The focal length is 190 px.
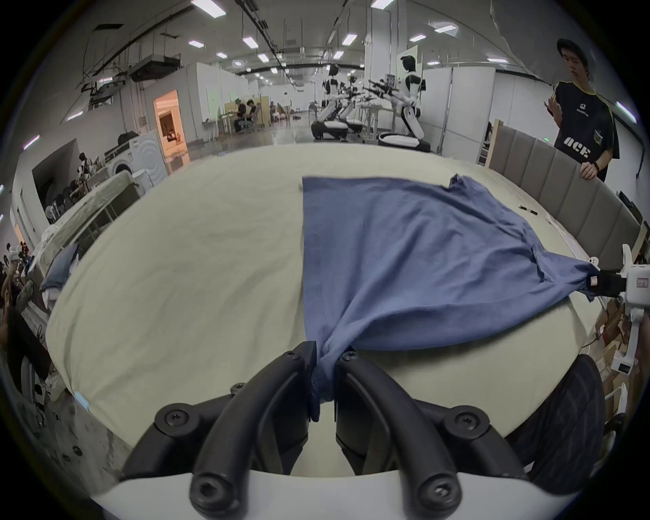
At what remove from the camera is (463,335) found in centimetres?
14.6

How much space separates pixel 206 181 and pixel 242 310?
0.564 m

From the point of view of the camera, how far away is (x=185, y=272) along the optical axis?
248 mm

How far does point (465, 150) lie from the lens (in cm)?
211.5

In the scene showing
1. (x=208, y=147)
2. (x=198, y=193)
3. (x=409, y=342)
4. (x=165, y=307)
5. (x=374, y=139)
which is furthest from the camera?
(x=208, y=147)

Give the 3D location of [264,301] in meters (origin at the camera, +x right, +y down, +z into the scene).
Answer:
(-0.071, 0.048, 0.216)

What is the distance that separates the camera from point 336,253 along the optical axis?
0.852 feet

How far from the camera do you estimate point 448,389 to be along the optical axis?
5.50 inches

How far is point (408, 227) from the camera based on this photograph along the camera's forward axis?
0.999ft

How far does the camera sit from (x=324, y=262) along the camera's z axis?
0.249 meters

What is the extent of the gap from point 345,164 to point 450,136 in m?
3.236

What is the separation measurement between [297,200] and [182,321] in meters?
0.313

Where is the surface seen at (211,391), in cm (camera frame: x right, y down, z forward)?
(-11.1, 12.7, 13.8)

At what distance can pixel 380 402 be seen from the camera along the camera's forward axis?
63 mm

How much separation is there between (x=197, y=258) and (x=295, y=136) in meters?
4.772

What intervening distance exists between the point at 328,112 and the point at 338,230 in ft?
12.765

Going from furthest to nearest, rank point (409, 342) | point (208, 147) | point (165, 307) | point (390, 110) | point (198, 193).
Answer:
point (208, 147) > point (390, 110) > point (198, 193) > point (165, 307) > point (409, 342)

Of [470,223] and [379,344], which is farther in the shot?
[470,223]

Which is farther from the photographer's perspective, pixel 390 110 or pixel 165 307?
pixel 390 110

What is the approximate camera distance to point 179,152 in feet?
14.415

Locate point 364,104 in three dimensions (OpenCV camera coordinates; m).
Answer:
(0.820, -3.314, 3.142)

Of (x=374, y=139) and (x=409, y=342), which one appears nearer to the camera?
(x=409, y=342)

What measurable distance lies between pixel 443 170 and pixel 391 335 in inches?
31.56
